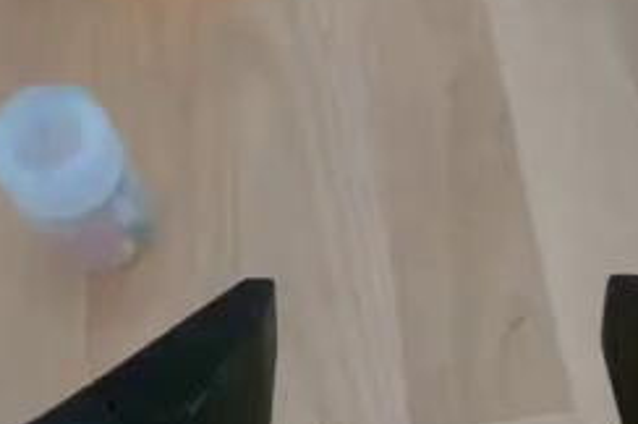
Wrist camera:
Input: Can I get the width of the white bottle at (58,163)?
Output: 3.0 cm
Input: How far does the white bottle at (58,163) lie from the point of view of this shot?
Output: 21.0 cm
